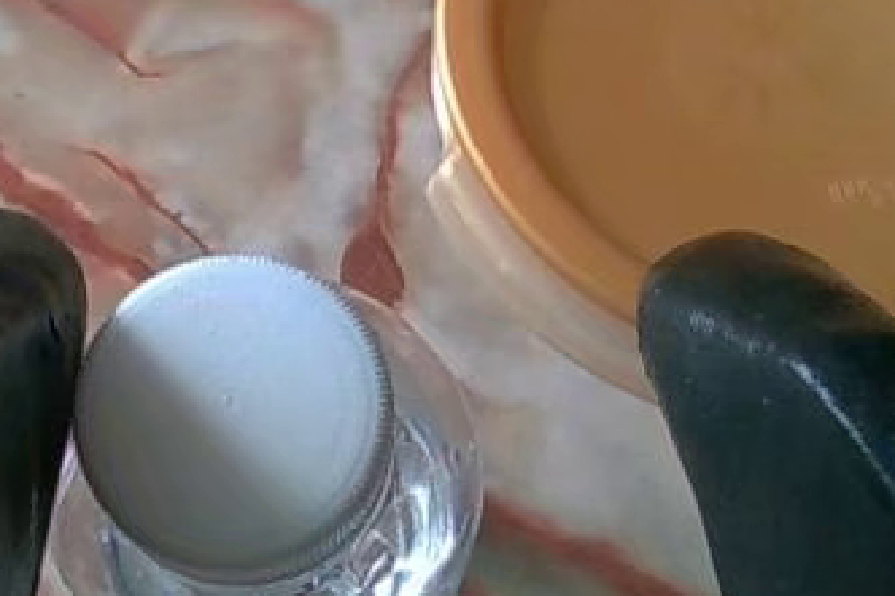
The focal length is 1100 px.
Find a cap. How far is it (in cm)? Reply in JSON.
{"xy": [230, 413], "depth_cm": 9.3}
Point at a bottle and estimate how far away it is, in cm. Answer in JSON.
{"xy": [268, 519], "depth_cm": 8.9}
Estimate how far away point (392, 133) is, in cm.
25.2
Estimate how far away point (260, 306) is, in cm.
9.6
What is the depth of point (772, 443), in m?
0.077
